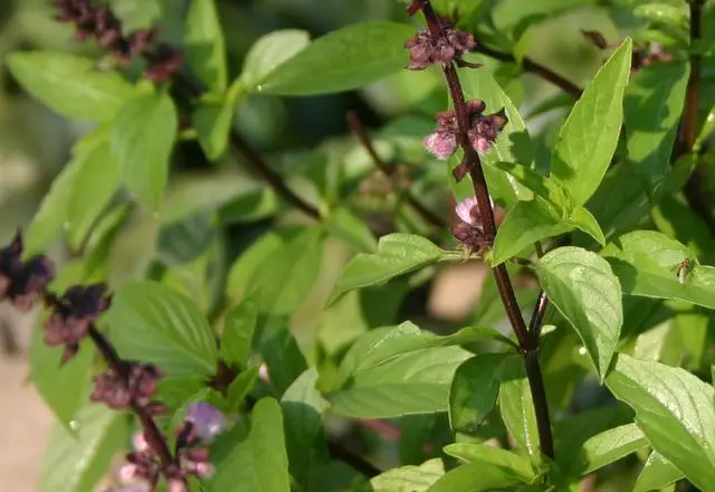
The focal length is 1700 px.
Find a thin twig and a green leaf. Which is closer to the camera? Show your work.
Thin twig: at (387, 170), depth ≈ 52.5 cm
Green leaf: at (592, 129), depth ≈ 35.9 cm
Compare the depths: 35.9 < 52.5
Answer: green leaf
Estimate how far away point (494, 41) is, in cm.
43.1
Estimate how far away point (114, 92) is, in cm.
49.9
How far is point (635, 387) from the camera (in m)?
0.361
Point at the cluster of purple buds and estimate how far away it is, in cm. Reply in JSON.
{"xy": [475, 131], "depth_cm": 34.9}
